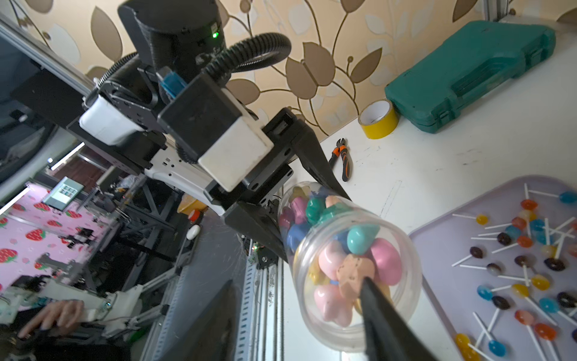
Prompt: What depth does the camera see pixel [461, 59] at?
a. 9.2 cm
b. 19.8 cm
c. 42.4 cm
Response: c

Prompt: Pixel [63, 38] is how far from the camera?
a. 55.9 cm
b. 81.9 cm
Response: a

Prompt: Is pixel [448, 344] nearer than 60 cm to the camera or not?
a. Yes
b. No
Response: a

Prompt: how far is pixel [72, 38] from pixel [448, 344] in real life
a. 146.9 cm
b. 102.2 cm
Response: b

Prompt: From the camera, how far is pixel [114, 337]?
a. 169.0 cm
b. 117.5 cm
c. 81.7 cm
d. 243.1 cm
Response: c

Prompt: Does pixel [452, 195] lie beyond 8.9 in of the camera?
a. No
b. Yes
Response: b

